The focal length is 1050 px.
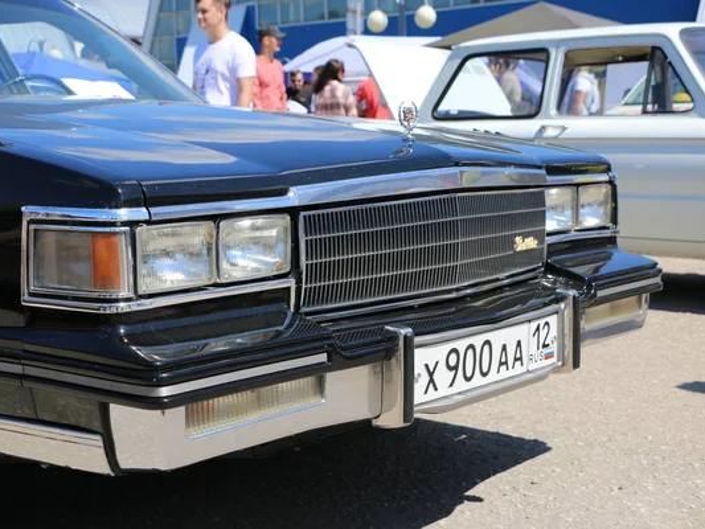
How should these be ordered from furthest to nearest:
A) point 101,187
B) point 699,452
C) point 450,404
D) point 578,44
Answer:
point 578,44 → point 699,452 → point 450,404 → point 101,187

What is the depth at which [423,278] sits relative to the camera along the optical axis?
2968mm

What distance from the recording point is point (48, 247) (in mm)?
2345

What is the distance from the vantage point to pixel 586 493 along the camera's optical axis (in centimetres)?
334

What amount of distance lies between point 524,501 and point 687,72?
13.7 feet

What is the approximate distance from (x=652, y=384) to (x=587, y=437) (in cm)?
93

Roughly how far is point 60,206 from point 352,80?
1556cm

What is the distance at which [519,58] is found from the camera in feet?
24.2

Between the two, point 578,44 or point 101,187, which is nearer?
point 101,187

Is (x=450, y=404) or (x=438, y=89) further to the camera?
(x=438, y=89)

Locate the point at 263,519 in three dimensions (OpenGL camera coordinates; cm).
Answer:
(-26, -75, -312)

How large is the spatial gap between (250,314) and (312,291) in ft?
0.75

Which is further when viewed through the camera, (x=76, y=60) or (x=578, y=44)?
(x=578, y=44)

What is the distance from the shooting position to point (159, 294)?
7.74ft

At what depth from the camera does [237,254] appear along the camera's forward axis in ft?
8.28

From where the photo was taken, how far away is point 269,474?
3.53 metres

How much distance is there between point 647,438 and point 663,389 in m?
0.79

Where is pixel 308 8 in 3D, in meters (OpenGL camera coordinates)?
(-1.43, 8.41, -34.56)

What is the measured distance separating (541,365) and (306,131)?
39.3 inches

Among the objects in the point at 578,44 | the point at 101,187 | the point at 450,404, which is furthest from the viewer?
the point at 578,44

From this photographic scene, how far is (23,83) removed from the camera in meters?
3.66

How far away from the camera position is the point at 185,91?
419 cm

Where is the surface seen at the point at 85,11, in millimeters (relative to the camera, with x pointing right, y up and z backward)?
(-1105, 1048, -4347)
